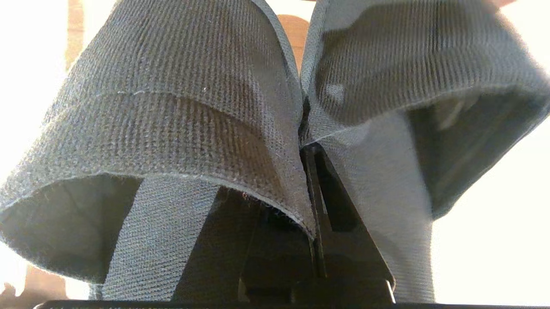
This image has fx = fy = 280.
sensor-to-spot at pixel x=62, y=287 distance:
0.401 meters
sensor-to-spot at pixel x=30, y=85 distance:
0.346 meters
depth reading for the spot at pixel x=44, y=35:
0.334 meters
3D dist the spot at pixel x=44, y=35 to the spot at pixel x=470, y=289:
0.655 meters
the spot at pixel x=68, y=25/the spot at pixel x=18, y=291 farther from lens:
the spot at pixel x=18, y=291
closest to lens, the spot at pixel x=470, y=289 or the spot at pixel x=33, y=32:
the spot at pixel x=33, y=32
